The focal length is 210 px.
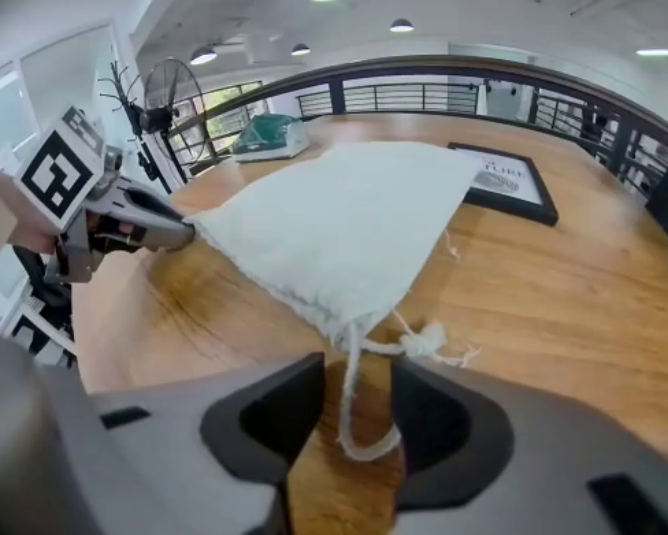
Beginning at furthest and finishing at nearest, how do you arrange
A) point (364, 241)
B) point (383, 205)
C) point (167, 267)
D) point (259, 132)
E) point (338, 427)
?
point (259, 132), point (167, 267), point (383, 205), point (364, 241), point (338, 427)

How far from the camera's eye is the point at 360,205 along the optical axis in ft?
0.58

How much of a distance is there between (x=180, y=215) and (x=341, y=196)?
203 millimetres

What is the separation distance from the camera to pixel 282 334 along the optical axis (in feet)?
0.43

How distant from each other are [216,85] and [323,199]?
6.55 metres

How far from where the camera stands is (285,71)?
15.696 feet

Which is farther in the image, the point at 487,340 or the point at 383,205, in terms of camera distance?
the point at 383,205

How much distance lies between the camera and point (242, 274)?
0.575ft

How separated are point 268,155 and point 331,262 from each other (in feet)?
1.19

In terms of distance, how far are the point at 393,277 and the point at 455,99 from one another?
661.5cm

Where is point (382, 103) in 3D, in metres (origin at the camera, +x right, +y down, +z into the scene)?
(1.283, -4.705, 4.811)

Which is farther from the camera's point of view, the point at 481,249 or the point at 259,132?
the point at 259,132

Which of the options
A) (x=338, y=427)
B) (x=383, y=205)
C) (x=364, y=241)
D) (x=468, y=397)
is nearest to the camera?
(x=468, y=397)

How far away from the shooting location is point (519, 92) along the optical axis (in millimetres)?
3078

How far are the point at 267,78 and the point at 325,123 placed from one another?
6796mm

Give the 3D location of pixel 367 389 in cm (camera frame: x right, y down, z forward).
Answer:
(1.6, 6.4, 9.9)

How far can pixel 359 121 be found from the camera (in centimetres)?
60.2

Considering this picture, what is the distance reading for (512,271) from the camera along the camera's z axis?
0.12 meters

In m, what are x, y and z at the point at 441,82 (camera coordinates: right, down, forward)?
(2.687, -4.853, 3.797)

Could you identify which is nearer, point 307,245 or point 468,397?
point 468,397

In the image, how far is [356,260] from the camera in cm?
13.6

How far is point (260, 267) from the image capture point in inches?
6.24

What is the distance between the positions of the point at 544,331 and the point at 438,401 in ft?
0.32
